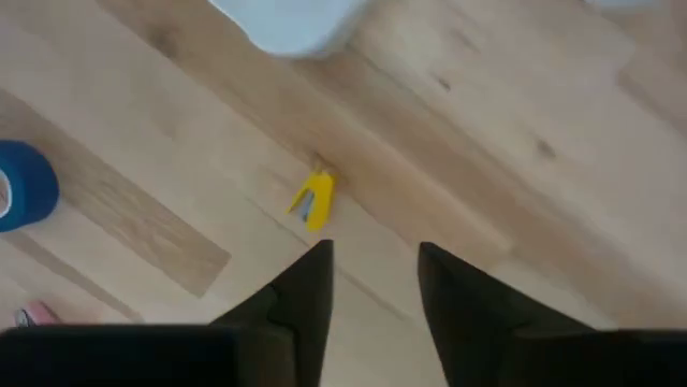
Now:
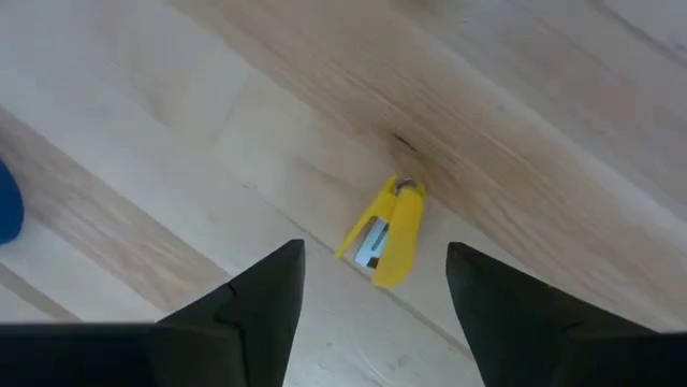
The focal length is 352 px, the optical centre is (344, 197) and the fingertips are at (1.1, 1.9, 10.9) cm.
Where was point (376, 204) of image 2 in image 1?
[306, 182]
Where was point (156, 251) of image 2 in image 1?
[158, 225]
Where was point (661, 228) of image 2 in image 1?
[450, 205]
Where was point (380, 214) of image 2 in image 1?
[309, 186]
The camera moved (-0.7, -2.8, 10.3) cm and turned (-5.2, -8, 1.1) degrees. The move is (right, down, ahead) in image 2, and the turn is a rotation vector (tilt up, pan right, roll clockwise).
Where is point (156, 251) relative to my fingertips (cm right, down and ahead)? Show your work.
Same point in image 1: (158, 225)
Lens distortion: small
With the camera's turn undone = (158, 225) rotated by (5.2, 8, -1.1) degrees = (218, 195)
Disparity in x = 218 - 156 = 62 px
Pixels from centre = 218 - 344 = -126 px
Depth = (focal length × move right - pixels from centre × move ahead) / disparity = (352 × (-0.7) - (-126) × 10.3) / 62 = (-246.4 - (-1297.8)) / 62 = 1051.4 / 62 = 17.0 cm
Right of the camera = (x - centre x) × depth / focal length = (156 - 344) × 17.0 / 352 = -9.1 cm
Down from the camera = (y - centre y) × depth / focal length = (251 - 197) × 17.0 / 352 = 2.6 cm
Offset = (right, down, depth) - fingertips = (-9.1, 2.6, 17.0) - (1.1, 1.9, 10.9) = (-10.2, 0.7, 6.1) cm
Would the fingertips close on that exact spot? no
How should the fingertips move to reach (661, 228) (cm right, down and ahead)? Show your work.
Same point in image 1: (450, 205)
Lens distortion: small
With the camera's turn undone = (450, 205) rotated by (5.2, 8, -1.1) degrees = (507, 170)
Disparity in x = 507 - 661 = -154 px
Pixels from centre = 507 - 344 = 163 px
Depth = (focal length × move right - pixels from centre × move ahead) / disparity = (352 × (-0.7) - 163 × 10.3) / (-154) = (-246.4 - 1678.9) / (-154) = -1925.3 / (-154) = 12.5 cm
Right of the camera = (x - centre x) × depth / focal length = (661 - 344) × 12.5 / 352 = 11.3 cm
Down from the camera = (y - centre y) × depth / focal length = (228 - 197) × 12.5 / 352 = 1.1 cm
Offset = (right, down, depth) - fingertips = (11.3, 1.1, 12.5) - (1.1, 1.9, 10.9) = (10.2, -0.8, 1.6) cm
Would the fingertips close on that exact spot? no
